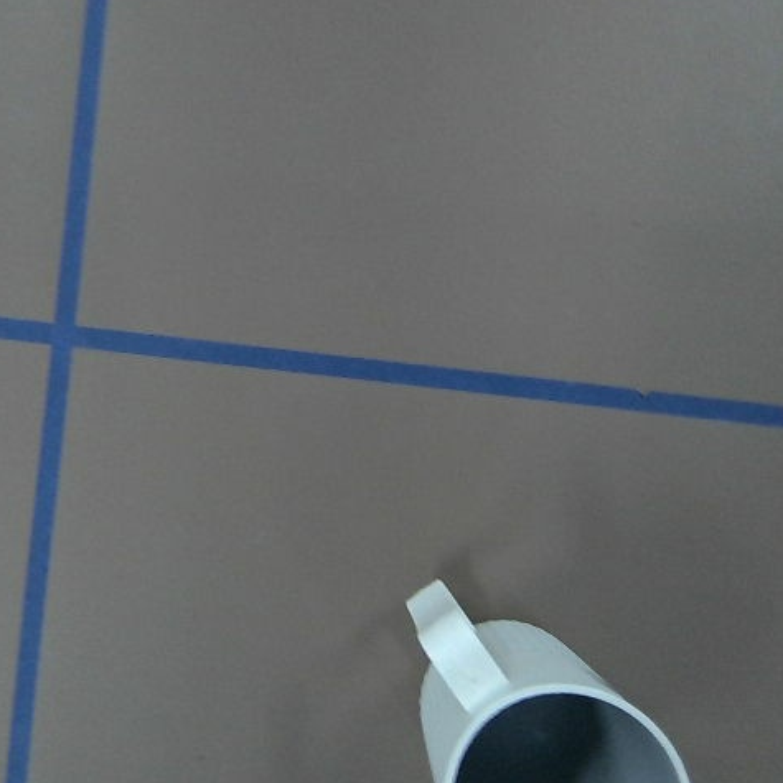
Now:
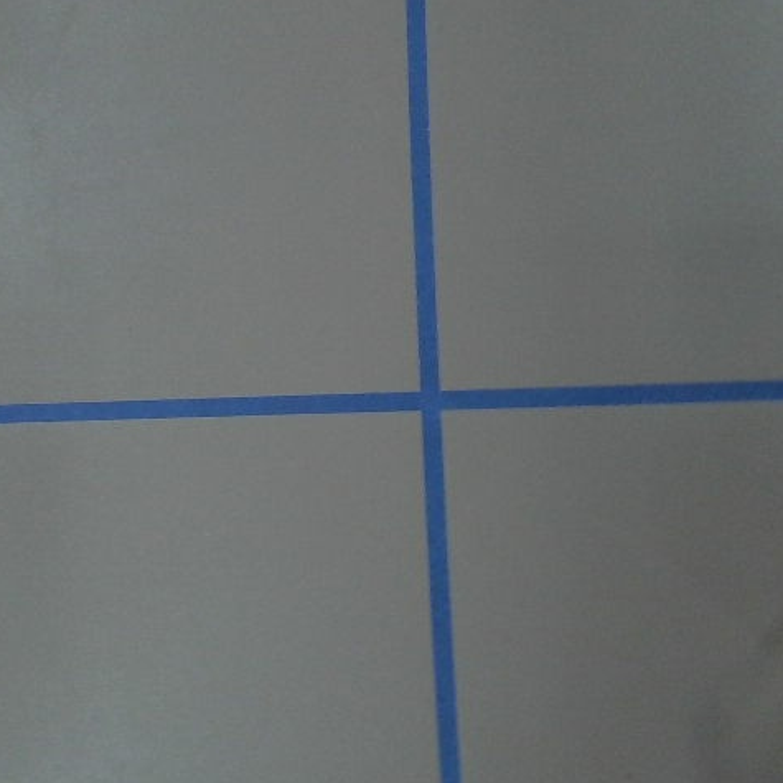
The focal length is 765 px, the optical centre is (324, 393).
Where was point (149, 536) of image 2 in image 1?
out of view
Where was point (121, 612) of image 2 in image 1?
out of view
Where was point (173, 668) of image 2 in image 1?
out of view
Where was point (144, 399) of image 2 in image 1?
out of view
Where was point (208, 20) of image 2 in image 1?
out of view
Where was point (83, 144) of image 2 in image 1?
out of view
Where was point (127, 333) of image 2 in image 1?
out of view
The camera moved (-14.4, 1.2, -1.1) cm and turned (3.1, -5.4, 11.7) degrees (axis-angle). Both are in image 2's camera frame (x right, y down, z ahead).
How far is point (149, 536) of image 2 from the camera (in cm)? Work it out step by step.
Match in image 1: out of view, so can't triangulate
Estimated depth ≈ 40.4 cm
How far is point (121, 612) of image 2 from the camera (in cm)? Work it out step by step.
Match in image 1: out of view, so can't triangulate
Estimated depth ≈ 40.4 cm
